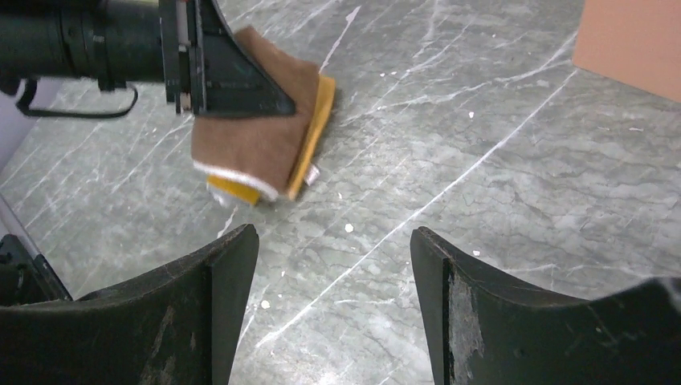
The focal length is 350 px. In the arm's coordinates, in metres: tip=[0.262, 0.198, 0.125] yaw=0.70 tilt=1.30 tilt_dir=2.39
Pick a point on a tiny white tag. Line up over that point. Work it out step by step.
Tiny white tag: pixel (313, 172)
Going straight down, the gripper lands at: (405, 276)
Gap right in the image ≈ -0.076 m
Gap up in the image ≈ 0.097 m
Image right, in the arm's axes = (cos(yaw), sin(yaw)) = (cos(0.70), sin(0.70)) = (0.765, 0.644)
Image up, in the arm's axes = (-sin(yaw), cos(yaw)) = (-0.644, 0.765)
Move = gap right * image right + gap up * image up = -0.076 * (0.765, 0.644) + 0.097 * (-0.644, 0.765) = (-0.121, 0.025) m
Target = tip + move = (0.262, 0.198) + (-0.121, 0.025) = (0.141, 0.223) m
Length of the move = sqrt((-0.121)^2 + 0.025^2) = 0.124 m
Lined up before moving (within 0.02 m)? 0.124 >= 0.02, so no
